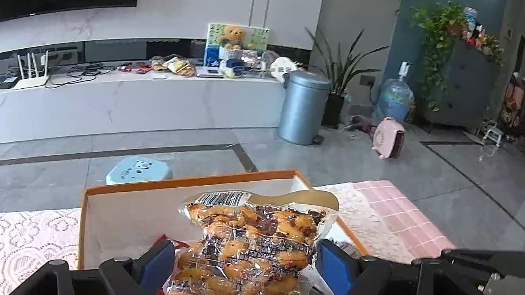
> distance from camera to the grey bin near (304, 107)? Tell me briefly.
Depth: 1.6 metres.
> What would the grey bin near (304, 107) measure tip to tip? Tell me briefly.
Somewhere around 0.4 metres.
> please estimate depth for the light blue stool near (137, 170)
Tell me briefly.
1.0 metres.
